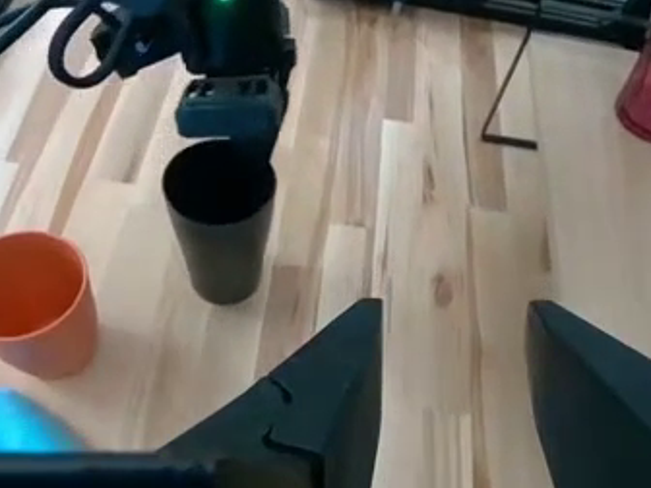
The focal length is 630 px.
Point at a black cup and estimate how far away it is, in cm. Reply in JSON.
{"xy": [219, 181], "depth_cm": 44.5}
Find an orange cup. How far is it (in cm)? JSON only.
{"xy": [22, 293], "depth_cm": 44.1}
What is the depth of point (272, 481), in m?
0.04
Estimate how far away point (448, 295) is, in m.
0.57
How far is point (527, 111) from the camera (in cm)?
73.2
